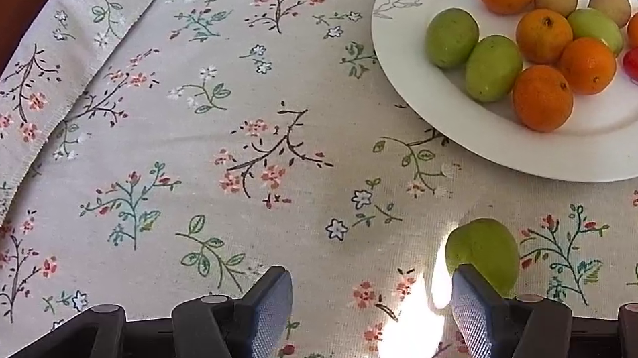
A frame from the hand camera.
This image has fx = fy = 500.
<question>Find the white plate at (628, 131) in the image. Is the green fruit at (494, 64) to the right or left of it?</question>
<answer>left</answer>
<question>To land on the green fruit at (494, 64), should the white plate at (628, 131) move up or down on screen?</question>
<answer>up</answer>
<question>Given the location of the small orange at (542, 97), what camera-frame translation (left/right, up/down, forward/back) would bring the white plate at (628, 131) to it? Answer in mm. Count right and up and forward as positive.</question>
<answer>-53, +14, -13</answer>
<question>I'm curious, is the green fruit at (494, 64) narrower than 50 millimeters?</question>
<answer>Yes</answer>
